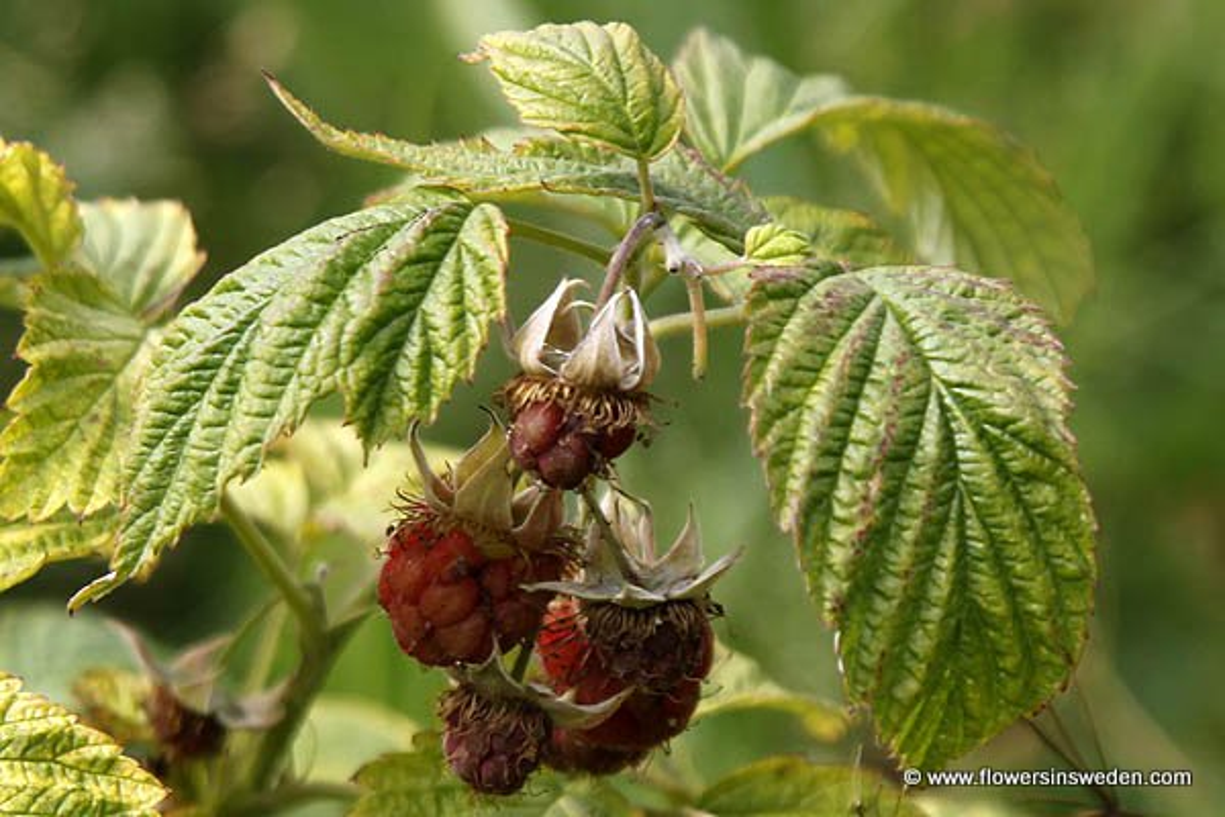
**Question:** What's the biggest dimension of the raspberry cluster?
**Answer:** 47 millimeters

**Question:** Set the gripper width for the raspberry cluster: how wide is it?
**Answer:** 31 millimeters

**Question:** Looking at the picture, what's the actual width of the green leaf at pixel column 925, row 493?
**Answer:** 26 millimeters

